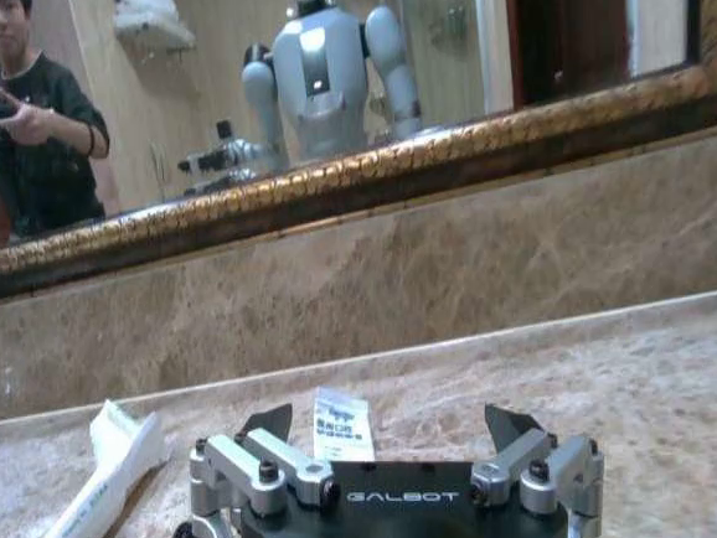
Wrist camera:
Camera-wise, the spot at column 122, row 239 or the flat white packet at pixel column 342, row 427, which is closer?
The flat white packet at pixel column 342, row 427, I think.
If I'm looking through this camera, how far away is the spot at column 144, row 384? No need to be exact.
About 53 cm from the camera.
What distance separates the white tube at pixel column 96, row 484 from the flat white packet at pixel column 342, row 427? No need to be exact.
Estimated: 20 cm.
